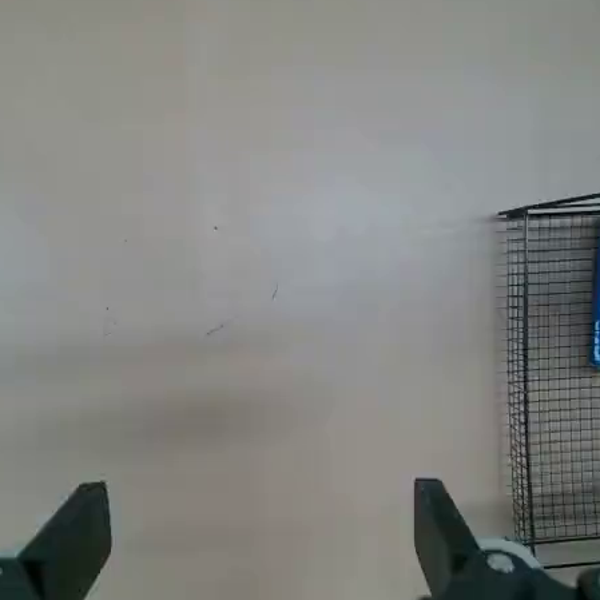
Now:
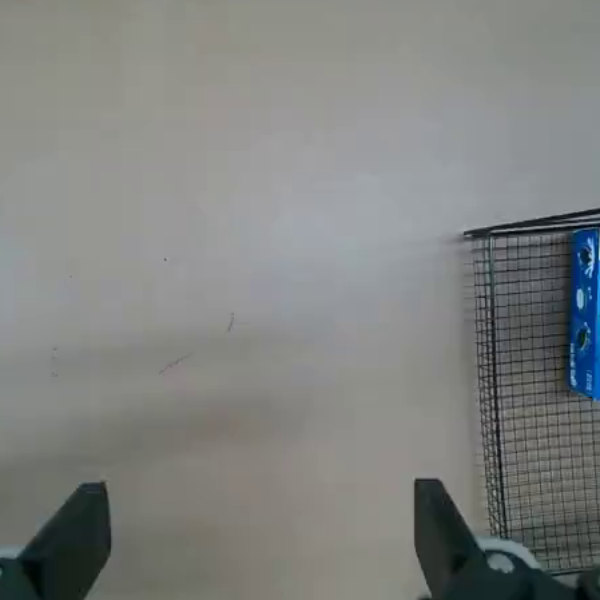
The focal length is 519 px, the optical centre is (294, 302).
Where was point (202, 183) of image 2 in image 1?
[252, 159]
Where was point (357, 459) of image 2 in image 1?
[390, 425]
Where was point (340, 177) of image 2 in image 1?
[383, 156]
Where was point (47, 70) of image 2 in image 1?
[108, 46]
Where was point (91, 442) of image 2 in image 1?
[139, 402]
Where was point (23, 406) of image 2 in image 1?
[76, 366]
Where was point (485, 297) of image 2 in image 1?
[517, 275]
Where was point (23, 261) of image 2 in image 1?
[80, 228]
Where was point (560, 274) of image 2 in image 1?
[589, 256]
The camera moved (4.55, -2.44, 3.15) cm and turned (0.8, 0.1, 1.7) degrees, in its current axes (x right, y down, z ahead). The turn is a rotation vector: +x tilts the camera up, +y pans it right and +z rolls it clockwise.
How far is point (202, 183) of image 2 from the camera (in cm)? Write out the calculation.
Same point in image 1: (252, 159)
Lens distortion: small
Corrected for the turn = (252, 159) rotated by (-0.8, -0.1, -1.7) degrees = (247, 168)
Parallax in x = 247 - 202 = 45 px
Pixels from centre = 247 - 294 = -47 px
Depth = (focal length * move right - pixels from centre * move ahead) / parallax = (519 * 4.55 - (-47) * 3.15) / 45 = (2361.45 - (-148.05)) / 45 = 2509.5 / 45 = 55.8 cm
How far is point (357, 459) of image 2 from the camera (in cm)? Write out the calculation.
Same point in image 1: (390, 425)
Lens distortion: small
Corrected for the turn = (390, 425) rotated by (-0.8, -0.1, -1.7) degrees = (393, 430)
Parallax in x = 393 - 357 = 36 px
Pixels from centre = 393 - 294 = 99 px
Depth = (focal length * move right - pixels from centre * move ahead) / parallax = (519 * 4.55 - 99 * 3.15) / 36 = (2361.45 - 311.85) / 36 = 2049.6 / 36 = 56.9 cm
